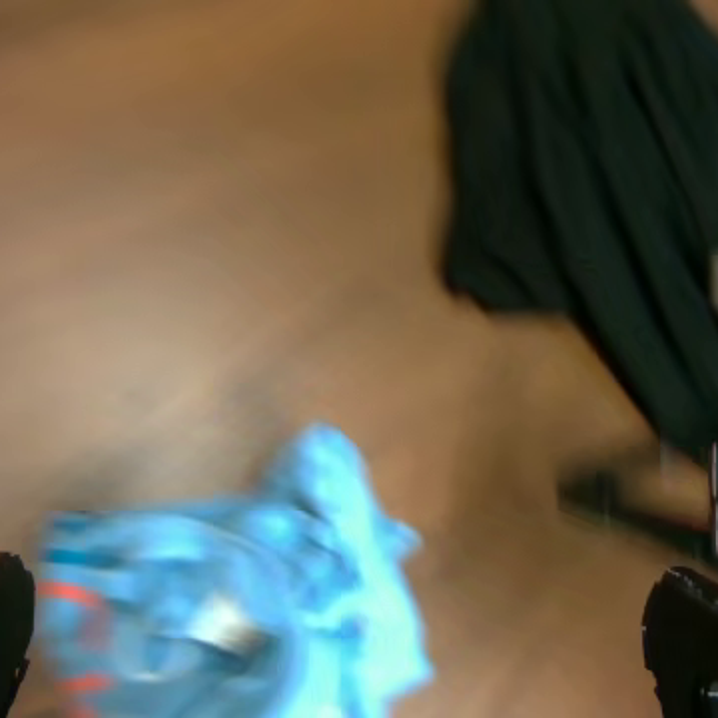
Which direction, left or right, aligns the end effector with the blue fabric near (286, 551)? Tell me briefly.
It's left for the blue fabric near (286, 551).
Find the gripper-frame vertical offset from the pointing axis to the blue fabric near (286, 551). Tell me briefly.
It's 17.1 centimetres down in the gripper's frame.
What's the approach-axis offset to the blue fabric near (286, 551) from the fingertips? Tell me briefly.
Around 19.5 centimetres to go.
